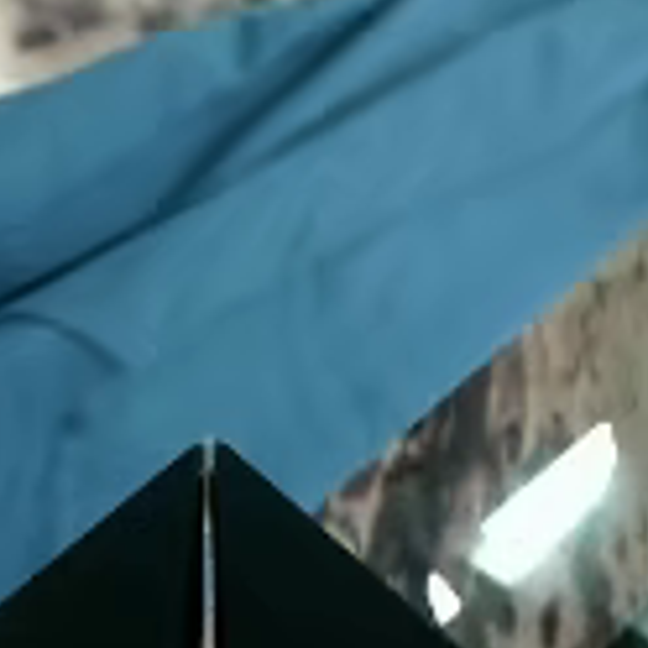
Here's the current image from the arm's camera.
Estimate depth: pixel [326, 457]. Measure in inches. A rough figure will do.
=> Roughly 16 in
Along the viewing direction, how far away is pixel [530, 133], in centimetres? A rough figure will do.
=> Roughly 50 cm
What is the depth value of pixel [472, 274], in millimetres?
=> Roughly 481 mm
